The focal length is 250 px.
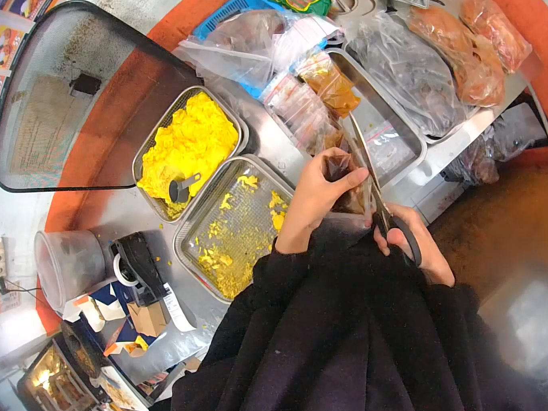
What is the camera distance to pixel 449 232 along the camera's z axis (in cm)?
92.4

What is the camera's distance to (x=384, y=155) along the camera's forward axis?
1.506 feet

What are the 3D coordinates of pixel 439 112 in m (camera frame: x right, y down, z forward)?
(0.311, -0.183, 0.372)

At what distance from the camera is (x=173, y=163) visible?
0.514 meters

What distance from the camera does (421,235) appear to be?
0.836 feet

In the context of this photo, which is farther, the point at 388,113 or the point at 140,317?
the point at 140,317

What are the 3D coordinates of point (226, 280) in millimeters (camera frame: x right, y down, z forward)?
(-118, 178, 571)

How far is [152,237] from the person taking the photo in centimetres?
65.4

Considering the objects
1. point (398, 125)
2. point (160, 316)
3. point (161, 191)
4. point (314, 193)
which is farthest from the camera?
point (160, 316)

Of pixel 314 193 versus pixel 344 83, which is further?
pixel 344 83

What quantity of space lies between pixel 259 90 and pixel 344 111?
0.178 metres

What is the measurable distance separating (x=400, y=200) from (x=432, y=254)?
3.398 ft

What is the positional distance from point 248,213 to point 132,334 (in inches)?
22.97

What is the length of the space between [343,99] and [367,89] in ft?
0.183

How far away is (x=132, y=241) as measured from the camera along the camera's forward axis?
2.021 ft

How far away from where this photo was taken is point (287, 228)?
11.49 inches

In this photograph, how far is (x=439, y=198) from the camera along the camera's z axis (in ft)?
3.823

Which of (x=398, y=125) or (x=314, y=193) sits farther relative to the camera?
(x=398, y=125)

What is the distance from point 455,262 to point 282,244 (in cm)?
79.5

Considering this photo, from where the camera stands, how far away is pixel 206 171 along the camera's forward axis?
0.500 m

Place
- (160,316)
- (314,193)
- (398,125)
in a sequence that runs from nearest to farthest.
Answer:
(314,193)
(398,125)
(160,316)

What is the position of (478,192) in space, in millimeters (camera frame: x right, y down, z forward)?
(1052, -68, 959)

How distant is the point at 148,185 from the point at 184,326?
16.12 inches
